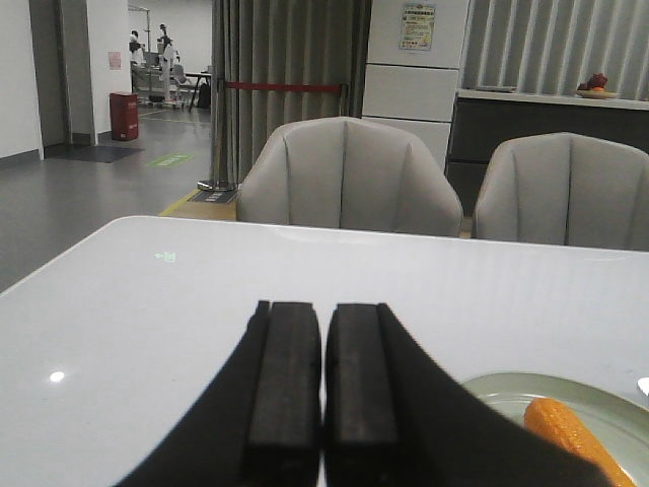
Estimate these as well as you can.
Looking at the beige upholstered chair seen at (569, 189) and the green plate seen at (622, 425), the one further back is the beige upholstered chair.
